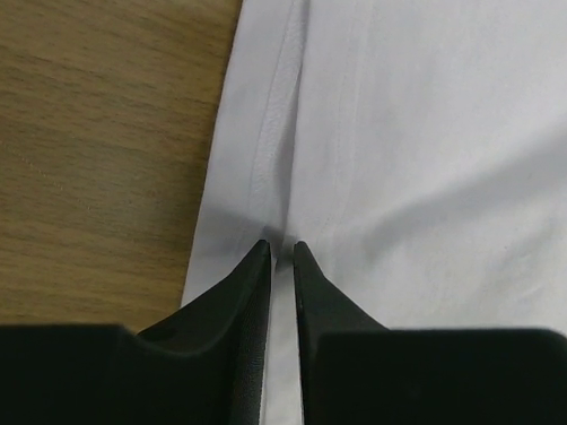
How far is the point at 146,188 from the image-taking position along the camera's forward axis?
5.77 inches

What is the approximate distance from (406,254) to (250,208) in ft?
0.207

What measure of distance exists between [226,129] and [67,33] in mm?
53

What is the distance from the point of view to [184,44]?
0.433 ft

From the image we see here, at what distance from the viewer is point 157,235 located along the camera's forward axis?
0.502 ft

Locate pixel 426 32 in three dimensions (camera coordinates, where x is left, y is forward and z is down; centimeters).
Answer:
(-4.6, 13.9, -5.8)

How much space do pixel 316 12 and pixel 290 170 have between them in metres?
0.050

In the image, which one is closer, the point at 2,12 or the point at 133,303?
the point at 2,12

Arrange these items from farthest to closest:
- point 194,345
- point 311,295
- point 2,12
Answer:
point 2,12 → point 311,295 → point 194,345

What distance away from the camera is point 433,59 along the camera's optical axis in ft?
0.467

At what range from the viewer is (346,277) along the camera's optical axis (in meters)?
0.167

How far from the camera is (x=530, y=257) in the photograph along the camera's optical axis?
0.578 feet

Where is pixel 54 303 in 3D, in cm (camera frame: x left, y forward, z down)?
(8.0, 15.7, 3.2)

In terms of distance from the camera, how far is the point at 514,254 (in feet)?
0.573

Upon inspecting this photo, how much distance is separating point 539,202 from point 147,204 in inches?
5.76

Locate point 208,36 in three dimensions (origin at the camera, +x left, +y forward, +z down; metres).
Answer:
(0.023, 0.132, -0.053)

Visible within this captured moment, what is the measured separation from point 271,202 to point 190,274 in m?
0.039

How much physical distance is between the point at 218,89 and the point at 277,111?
0.78 inches

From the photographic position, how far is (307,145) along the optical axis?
0.147 m

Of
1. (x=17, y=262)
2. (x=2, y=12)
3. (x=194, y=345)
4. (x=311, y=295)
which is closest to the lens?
(x=194, y=345)

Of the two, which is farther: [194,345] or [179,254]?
[179,254]

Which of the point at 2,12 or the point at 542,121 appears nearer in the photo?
the point at 2,12

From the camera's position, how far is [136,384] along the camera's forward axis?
42mm
